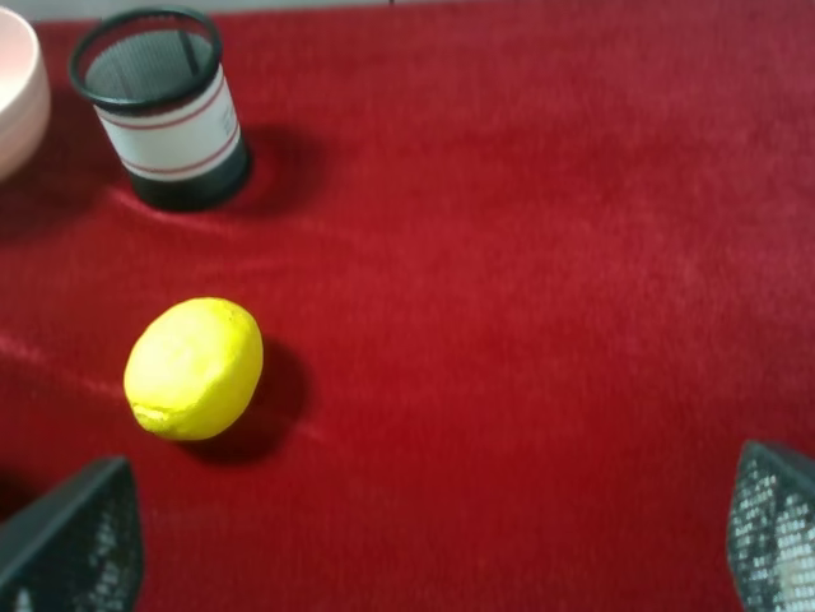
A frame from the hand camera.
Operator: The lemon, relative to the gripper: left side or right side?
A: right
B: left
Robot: B
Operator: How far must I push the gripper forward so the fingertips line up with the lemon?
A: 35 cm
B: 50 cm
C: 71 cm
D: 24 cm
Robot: D
